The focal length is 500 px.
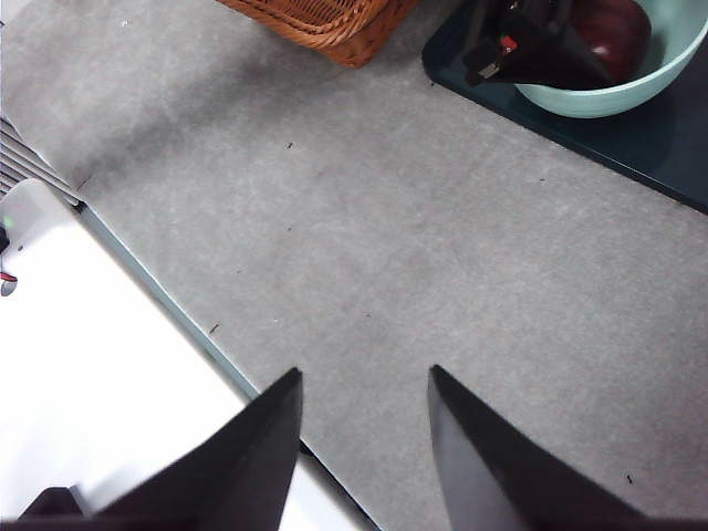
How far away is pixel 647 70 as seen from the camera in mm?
322

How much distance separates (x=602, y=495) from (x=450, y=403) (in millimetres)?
34

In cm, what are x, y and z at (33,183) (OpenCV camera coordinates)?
(-32.3, -8.0, 49.2)

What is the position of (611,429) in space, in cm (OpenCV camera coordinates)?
(13.0, 8.7, 26.2)

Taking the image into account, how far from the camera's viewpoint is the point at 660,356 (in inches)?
10.51

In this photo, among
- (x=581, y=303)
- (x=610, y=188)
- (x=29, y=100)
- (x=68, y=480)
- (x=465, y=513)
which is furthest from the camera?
(x=29, y=100)

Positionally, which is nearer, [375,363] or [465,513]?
[465,513]

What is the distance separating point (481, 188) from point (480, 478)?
0.904 feet

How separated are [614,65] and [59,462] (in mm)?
453

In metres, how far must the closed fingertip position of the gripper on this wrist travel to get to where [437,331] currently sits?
0.193

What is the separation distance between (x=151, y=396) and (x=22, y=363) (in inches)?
5.36

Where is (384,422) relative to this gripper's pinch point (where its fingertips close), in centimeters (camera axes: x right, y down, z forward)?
(1.2, 6.5, 17.6)

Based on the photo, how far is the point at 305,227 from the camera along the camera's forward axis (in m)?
0.371

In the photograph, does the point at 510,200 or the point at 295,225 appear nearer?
the point at 510,200

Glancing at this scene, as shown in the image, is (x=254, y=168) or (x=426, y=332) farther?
(x=254, y=168)

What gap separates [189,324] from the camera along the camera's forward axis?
372 millimetres

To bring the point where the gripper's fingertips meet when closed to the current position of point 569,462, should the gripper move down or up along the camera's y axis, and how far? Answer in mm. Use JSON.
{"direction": "down", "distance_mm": 74}

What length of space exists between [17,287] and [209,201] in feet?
0.644

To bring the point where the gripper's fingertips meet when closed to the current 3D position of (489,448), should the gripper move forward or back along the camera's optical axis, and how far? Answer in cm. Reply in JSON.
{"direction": "back", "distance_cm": 4.0}

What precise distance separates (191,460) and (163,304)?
33.4cm

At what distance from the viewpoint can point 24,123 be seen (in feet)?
1.761

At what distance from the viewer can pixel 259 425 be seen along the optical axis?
9.2 cm

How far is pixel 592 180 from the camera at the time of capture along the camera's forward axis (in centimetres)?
31.5

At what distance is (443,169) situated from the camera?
352 millimetres

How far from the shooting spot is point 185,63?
48.8 centimetres

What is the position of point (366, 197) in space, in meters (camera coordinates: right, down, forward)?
(0.003, -0.049, 0.363)

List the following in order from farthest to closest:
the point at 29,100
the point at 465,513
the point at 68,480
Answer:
the point at 29,100 > the point at 68,480 > the point at 465,513
